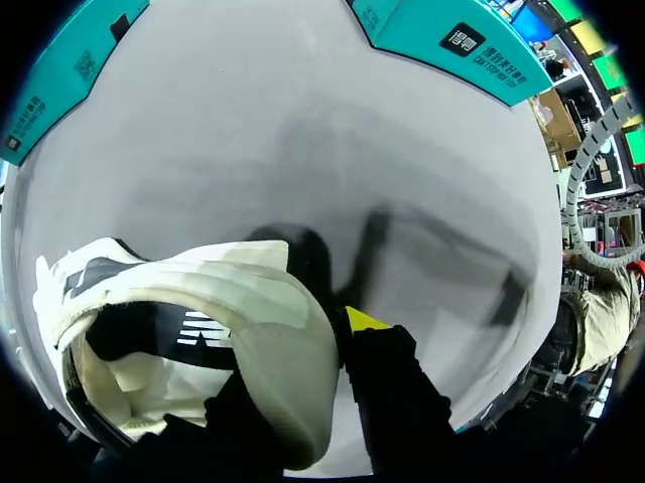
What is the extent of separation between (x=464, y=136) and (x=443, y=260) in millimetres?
163

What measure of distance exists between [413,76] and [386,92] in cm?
6.6

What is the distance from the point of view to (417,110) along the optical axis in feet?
0.643

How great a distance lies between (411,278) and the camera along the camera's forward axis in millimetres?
179

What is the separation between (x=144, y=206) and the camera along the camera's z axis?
0.128 metres

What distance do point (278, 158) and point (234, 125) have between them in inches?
2.00

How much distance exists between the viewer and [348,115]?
0.175m

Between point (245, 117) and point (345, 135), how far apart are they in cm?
8.8

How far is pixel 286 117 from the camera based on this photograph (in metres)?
0.161

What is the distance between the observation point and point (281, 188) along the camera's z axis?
0.157m

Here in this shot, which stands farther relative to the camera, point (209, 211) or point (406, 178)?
point (406, 178)

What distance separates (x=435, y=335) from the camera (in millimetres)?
184

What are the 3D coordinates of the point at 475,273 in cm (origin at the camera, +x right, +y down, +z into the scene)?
(17.2, 4.9, 20.2)

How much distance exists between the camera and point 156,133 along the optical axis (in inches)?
5.19

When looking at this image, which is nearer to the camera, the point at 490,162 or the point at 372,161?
the point at 372,161

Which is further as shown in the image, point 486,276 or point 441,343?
point 486,276

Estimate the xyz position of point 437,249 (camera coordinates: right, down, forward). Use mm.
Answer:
(108, 17, 188)

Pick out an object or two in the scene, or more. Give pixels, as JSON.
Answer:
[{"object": "dark printed insole", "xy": [171, 337]}]
